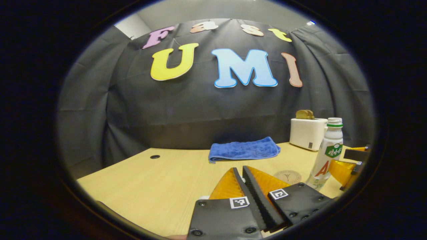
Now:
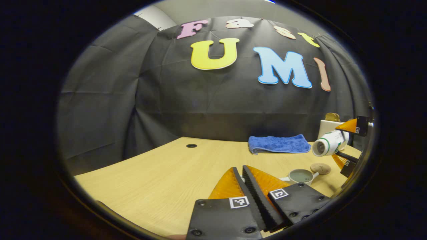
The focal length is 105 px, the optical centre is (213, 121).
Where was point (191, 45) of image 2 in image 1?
[153, 55]
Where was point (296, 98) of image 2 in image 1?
[259, 99]
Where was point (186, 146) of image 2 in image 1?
[150, 157]
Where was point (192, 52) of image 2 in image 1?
[153, 63]
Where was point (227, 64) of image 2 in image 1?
[182, 72]
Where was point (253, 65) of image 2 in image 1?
[210, 69]
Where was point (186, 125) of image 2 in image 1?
[150, 137]
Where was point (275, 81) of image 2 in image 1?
[233, 84]
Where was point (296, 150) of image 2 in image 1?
[260, 155]
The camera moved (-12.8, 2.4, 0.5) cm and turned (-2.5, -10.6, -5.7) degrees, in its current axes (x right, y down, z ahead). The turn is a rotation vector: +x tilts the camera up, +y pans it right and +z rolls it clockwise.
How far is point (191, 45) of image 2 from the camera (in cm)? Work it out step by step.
Same point in image 1: (153, 55)
Lens distortion: too large to triangulate
Depth: about 61.6 cm
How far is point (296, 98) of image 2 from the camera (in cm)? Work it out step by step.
Same point in image 1: (259, 99)
Lens distortion: too large to triangulate
Depth: about 48.4 cm
